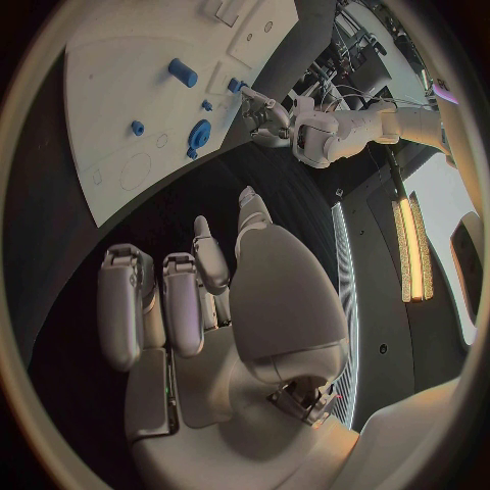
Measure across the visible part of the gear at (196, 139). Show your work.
Real size ≈ 7.7 cm
Endpoints: (187, 154), (208, 122)
Apparent size = √((208 − 187)² + (154 − 122)²) = 38 px
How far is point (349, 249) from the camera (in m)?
1.51
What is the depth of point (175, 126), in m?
0.19
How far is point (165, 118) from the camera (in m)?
0.16
